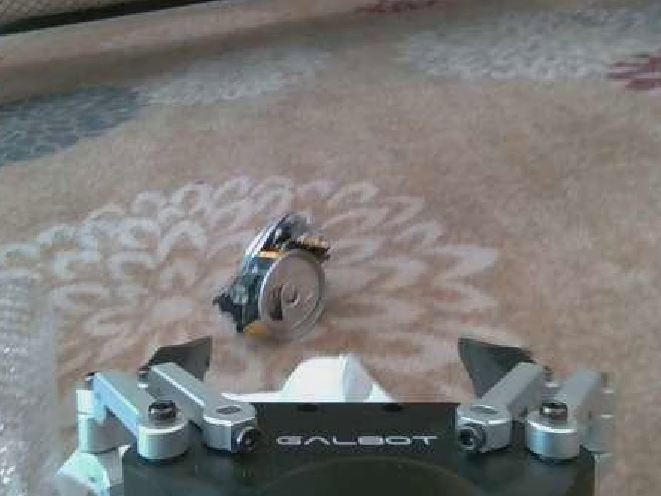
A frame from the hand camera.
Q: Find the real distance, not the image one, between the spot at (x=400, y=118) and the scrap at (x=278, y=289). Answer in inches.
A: About 15.4 inches
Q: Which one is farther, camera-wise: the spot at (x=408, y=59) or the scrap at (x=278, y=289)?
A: The spot at (x=408, y=59)
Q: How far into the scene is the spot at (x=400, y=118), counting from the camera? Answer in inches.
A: About 26.9 inches
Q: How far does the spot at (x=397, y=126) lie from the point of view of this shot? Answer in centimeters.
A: About 66.5 centimeters
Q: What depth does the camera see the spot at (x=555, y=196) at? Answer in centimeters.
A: About 48.0 centimeters
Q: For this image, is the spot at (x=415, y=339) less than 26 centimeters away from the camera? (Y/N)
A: N
